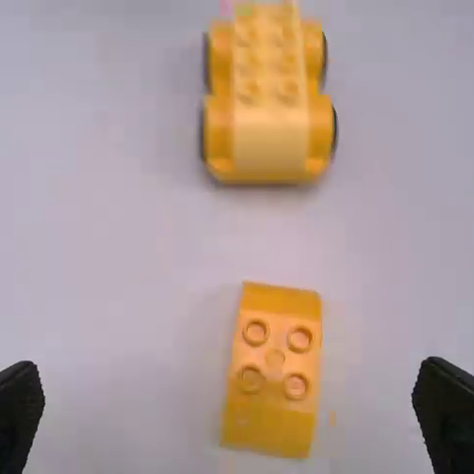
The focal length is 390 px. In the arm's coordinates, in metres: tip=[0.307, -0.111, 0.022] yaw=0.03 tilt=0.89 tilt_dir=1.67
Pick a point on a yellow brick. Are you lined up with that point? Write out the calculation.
Yellow brick: at (272, 371)
Spot straight below the gripper: (239, 390)
Gap right in the picture ≈ 0.010 m
Gap up in the picture ≈ 0.006 m
Picture right, in the arm's axes = (cos(yaw), sin(yaw)) = (cos(0.03), sin(0.03)) = (1.000, 0.030)
Picture up, in the arm's axes = (-sin(yaw), cos(yaw)) = (-0.030, 1.000)
Move = gap right × picture right + gap up × picture up = 0.010 × (1.000, 0.030) + 0.006 × (-0.030, 1.000) = (0.010, 0.006) m
New position = tip + move = (0.307, -0.111) + (0.010, 0.006) = (0.317, -0.105) m
Length of the move = √(0.010² + 0.006²) = 0.012 m
Lined up (within 0.02 m)? 0.012 < 0.02, so yes
